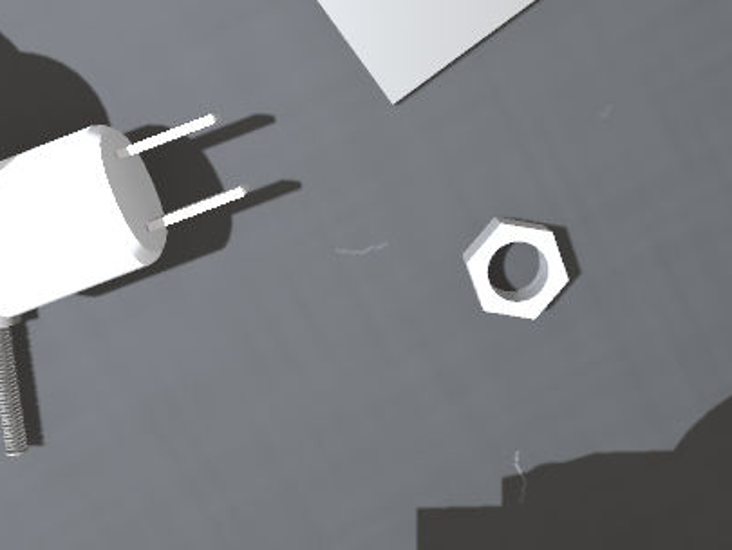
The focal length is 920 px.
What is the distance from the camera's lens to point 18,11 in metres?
0.162

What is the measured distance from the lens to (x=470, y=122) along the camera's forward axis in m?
0.166

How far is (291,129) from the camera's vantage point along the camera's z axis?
166mm

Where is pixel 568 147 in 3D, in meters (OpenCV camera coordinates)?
(0.037, -0.023, 0.167)

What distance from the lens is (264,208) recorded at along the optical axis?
16.9cm

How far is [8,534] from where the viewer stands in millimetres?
182

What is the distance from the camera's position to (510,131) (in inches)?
6.54

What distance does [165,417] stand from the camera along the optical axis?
177mm

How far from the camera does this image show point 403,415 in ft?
0.581

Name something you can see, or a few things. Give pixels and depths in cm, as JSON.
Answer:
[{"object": "nut", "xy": [532, 292], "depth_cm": 16.7}, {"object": "plug", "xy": [60, 218], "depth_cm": 14.1}, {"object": "bolt", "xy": [6, 377], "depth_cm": 17.0}]

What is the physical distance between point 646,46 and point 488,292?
0.053m

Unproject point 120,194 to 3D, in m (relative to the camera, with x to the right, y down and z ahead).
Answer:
(-0.039, -0.013, 0.146)
